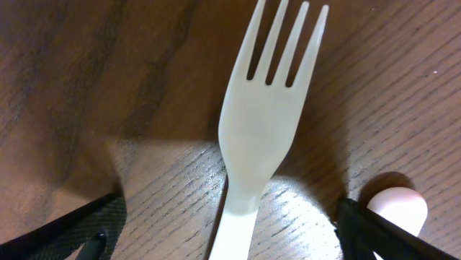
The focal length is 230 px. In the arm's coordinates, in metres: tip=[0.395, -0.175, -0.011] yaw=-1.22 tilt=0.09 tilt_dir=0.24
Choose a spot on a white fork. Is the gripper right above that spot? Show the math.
White fork: pixel (261, 107)
Going straight down, the gripper lands at: (227, 213)
Error right in the image ≈ 0.011 m
Error up in the image ≈ 0.045 m
Image right, in the arm's axes = (cos(yaw), sin(yaw)) = (cos(-1.22), sin(-1.22)) = (0.344, -0.939)
Image up, in the arm's axes = (-sin(yaw), cos(yaw)) = (0.939, 0.344)
Move = error right × image right + error up × image up = 0.011 × (0.344, -0.939) + 0.045 × (0.939, 0.344) = (0.046, 0.005) m
Target = tip + move = (0.395, -0.175) + (0.046, 0.005) = (0.441, -0.170) m
Distance to move = √(0.046² + 0.005²) = 0.046 m
Lined up (within 0.02 m)? 0.046 ≥ 0.02, so no
